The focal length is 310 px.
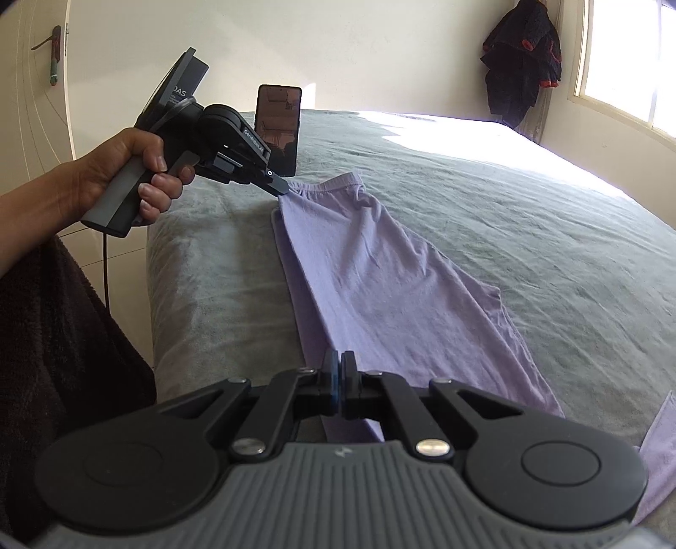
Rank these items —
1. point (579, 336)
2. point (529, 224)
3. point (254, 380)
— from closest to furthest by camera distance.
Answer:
point (254, 380)
point (579, 336)
point (529, 224)

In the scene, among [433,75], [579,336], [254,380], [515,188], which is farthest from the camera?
[433,75]

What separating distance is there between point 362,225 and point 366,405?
27.7 cm

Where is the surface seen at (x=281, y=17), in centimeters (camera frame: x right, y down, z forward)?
(-31.6, -140.2, 120.6)

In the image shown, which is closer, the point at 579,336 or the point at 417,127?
the point at 579,336

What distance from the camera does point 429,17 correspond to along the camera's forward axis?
1.513 meters

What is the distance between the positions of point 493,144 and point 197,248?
111.7cm

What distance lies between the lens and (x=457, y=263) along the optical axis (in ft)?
1.069

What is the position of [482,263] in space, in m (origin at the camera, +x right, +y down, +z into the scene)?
(0.161, -0.020, 0.333)

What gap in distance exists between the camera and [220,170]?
1.010 feet

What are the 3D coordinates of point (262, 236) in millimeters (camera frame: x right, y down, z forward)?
(-84, -47, 327)

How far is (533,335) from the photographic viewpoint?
0.243 m

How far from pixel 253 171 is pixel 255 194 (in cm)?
10.2

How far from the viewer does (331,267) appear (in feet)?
0.949

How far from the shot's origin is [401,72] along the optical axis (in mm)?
1704

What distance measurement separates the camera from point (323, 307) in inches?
9.06

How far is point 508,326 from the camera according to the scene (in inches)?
9.71

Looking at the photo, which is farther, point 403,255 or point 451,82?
point 451,82

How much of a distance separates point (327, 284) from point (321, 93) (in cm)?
170.9

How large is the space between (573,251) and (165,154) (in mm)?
545

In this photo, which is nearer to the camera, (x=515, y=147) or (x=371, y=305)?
(x=371, y=305)

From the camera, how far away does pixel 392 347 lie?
0.220m

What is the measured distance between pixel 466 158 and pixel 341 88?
4.105 ft
